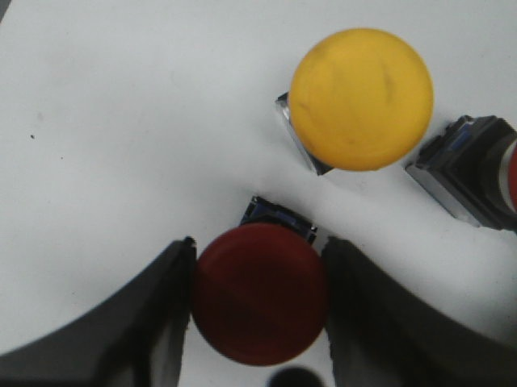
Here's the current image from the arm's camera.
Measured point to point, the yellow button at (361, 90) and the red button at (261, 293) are 6.0 centimetres apart.
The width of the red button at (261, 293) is 3.6 centimetres.
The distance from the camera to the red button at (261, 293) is 10.6 centimetres.
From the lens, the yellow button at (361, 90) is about 10.6 centimetres away.
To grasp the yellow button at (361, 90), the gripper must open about 3.8 centimetres.
